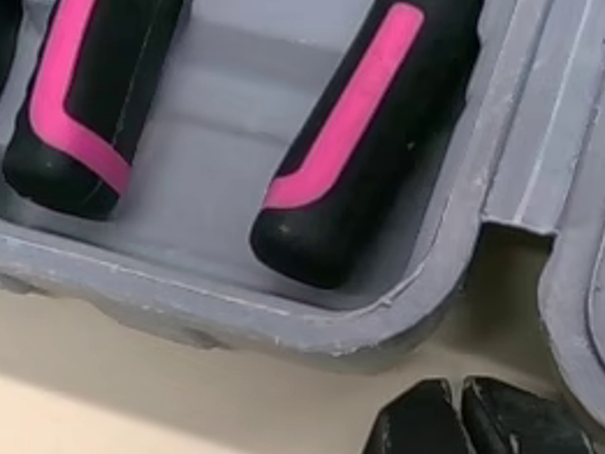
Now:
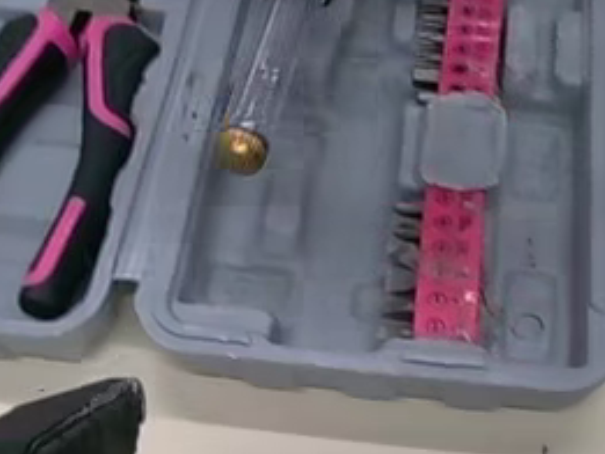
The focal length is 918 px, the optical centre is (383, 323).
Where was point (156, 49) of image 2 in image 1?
out of view
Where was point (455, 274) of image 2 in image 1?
out of view
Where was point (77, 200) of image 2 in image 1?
[404, 13]
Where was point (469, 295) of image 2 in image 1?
out of view
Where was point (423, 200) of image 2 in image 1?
out of view
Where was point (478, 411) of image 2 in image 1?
out of view
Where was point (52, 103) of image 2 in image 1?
out of view
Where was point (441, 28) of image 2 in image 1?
out of view
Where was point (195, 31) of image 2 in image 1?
out of view
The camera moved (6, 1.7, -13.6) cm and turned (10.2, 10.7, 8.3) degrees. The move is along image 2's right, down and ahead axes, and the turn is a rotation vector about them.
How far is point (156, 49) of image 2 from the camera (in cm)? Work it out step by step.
Same point in image 1: out of view, so can't triangulate
Depth by eye ~ 27.1 cm
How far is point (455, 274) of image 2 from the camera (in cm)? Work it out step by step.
Same point in image 1: out of view, so can't triangulate
Depth by eye ~ 23.2 cm
